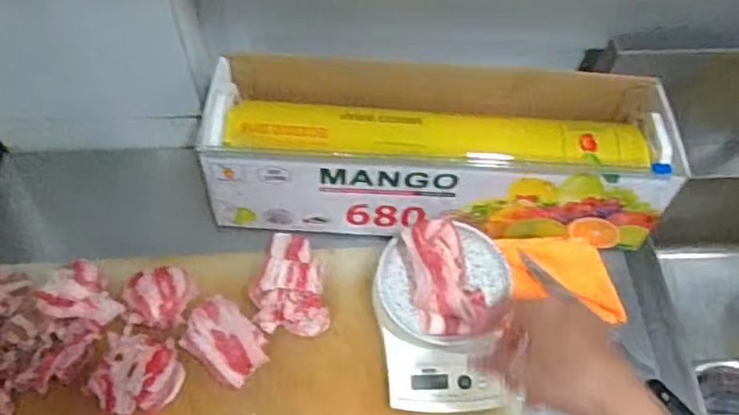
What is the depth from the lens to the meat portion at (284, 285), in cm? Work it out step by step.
Edges: (291, 233), (291, 333)
Real size parallel to the image plane ≈ 10.6 cm
Apparent size = 333 − 233 = 100 px
Focal length ≈ 620 px
Depth = focal length × real size ÷ apparent size = 620 × 10.6 ÷ 100 = 65.7 cm
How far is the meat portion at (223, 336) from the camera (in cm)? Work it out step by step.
Edges: (192, 309), (254, 371)
Real size parallel to the image plane ≈ 9.0 cm
Apparent size = √((254 − 192)² + (371 − 309)²) = 88 px
Depth = focal length × real size ÷ apparent size = 620 × 9.0 ÷ 88 = 63.4 cm
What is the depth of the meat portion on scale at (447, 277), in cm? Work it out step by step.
Edges: (421, 219), (460, 334)
Real size parallel to the image plane ≈ 12.2 cm
Apparent size = √((460 − 421)² + (334 − 219)²) = 121 px
Depth = focal length × real size ÷ apparent size = 620 × 12.2 ÷ 121 = 62.5 cm
